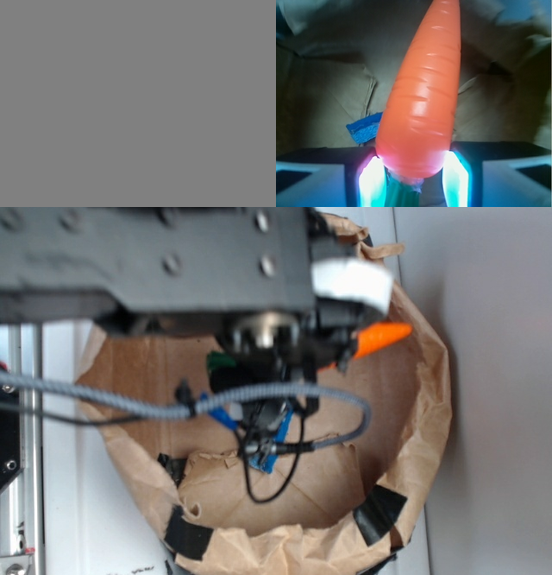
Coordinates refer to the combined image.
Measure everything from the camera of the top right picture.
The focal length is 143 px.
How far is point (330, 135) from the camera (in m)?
0.168
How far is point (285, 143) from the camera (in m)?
0.166
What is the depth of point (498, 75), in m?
0.168
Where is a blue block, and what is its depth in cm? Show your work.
Pixel: (364, 130)
Opposite edges: (363, 118), (372, 139)
Apparent size = √((372 - 363)² + (139 - 118)²) = 23 px
Actual size ≈ 2.3 cm
Distance from the camera = focal length · actual size / apparent size = 143 · 2.3 / 23 = 14.3 cm
